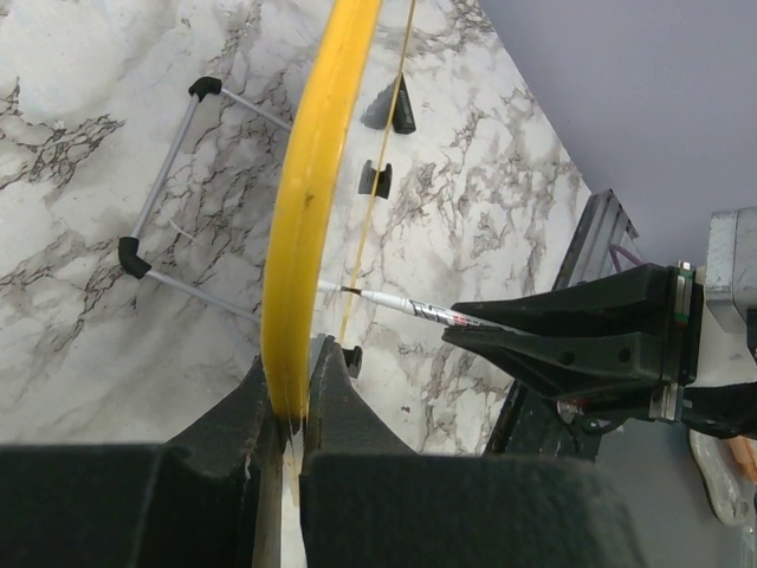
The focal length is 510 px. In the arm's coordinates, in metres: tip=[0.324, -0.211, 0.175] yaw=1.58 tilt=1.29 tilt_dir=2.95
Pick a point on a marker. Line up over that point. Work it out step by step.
Marker: at (425, 310)
Going straight down, the gripper lands at: (130, 412)
Offset right in the image ≈ 0.153 m
Offset up in the image ≈ 0.067 m
Image right, in the arm's axes = (cos(yaw), sin(yaw)) = (cos(1.58), sin(1.58)) = (-0.009, 1.000)
Image up, in the arm's axes = (-sin(yaw), cos(yaw)) = (-1.000, -0.009)
Move = offset right × image right + offset up × image up = 0.153 × (-0.009, 1.000) + 0.067 × (-1.000, -0.009) = (-0.068, 0.152) m
Target = tip + move = (0.324, -0.211) + (-0.068, 0.152) = (0.256, -0.059) m
Length of the move = √((-0.068)² + 0.152²) = 0.167 m
Already lined up (within 0.02 m)? 0.167 ≥ 0.02, so no
